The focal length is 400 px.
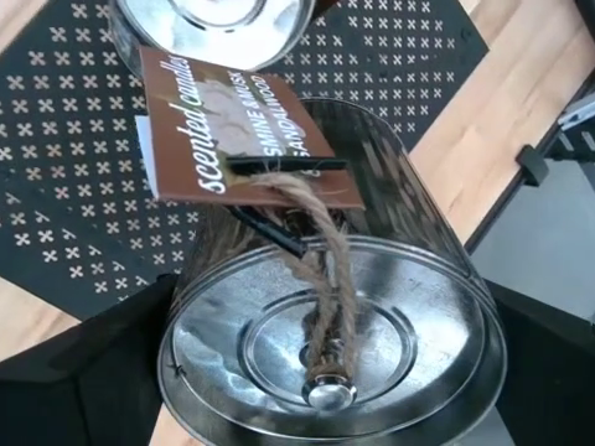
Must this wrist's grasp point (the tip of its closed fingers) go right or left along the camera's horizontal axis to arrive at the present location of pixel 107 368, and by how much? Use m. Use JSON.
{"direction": "left", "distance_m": 0.039}

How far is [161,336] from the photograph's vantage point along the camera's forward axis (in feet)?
0.27

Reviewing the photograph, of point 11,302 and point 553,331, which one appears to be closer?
point 553,331

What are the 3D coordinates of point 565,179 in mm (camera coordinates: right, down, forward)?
(381, -62, 574)

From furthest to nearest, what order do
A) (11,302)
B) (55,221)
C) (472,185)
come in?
(472,185), (11,302), (55,221)

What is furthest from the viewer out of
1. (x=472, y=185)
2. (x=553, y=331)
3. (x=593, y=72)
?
(x=593, y=72)

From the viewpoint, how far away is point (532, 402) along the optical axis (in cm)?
7.9

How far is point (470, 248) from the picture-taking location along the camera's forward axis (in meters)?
0.53

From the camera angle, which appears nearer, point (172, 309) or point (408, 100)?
point (172, 309)

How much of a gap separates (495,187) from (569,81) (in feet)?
0.58

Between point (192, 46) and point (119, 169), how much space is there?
0.10 meters

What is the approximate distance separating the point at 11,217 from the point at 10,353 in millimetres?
205

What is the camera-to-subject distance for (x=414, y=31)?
0.28 m

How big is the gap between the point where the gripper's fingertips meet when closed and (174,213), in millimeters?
154

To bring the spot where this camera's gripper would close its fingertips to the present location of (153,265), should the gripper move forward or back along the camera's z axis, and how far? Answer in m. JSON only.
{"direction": "forward", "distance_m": 0.130}

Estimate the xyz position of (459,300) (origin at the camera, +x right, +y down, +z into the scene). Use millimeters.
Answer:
(34, 16, 84)

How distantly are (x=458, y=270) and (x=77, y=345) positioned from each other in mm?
70

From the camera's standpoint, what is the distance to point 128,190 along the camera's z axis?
0.741 feet

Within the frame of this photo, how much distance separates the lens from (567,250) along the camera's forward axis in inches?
23.97

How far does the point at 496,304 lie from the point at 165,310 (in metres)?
0.07

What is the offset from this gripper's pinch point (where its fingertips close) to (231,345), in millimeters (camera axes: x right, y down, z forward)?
(-22, 7, -21)

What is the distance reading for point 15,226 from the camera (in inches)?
8.15

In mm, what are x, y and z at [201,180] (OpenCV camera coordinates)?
(-19, -8, 78)

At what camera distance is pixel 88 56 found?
8.09 inches

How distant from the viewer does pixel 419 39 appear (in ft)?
0.92

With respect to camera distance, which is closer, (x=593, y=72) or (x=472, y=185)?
(x=472, y=185)
